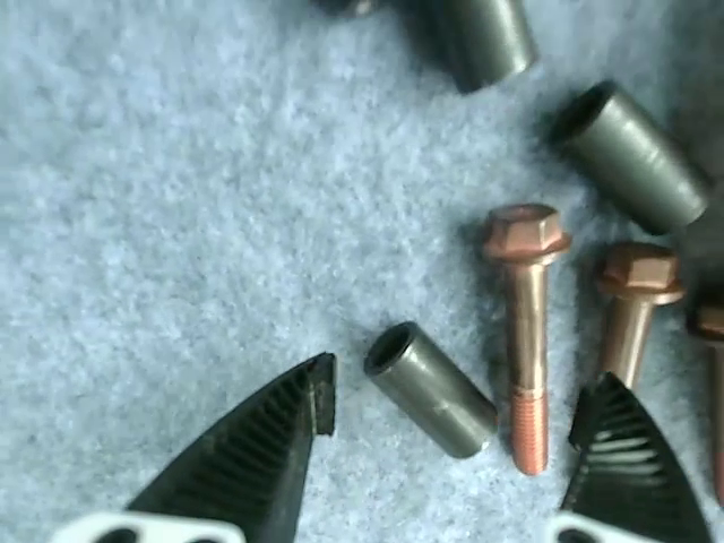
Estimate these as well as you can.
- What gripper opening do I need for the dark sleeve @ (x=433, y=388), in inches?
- roughly 0.6 in
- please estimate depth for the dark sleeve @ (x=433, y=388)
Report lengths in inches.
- roughly 4.8 in
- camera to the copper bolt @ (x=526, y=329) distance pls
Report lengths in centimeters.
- roughly 12.4 cm
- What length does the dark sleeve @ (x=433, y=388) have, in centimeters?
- roughly 3.7 cm
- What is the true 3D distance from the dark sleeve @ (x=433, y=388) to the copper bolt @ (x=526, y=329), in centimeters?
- roughly 2.7 cm
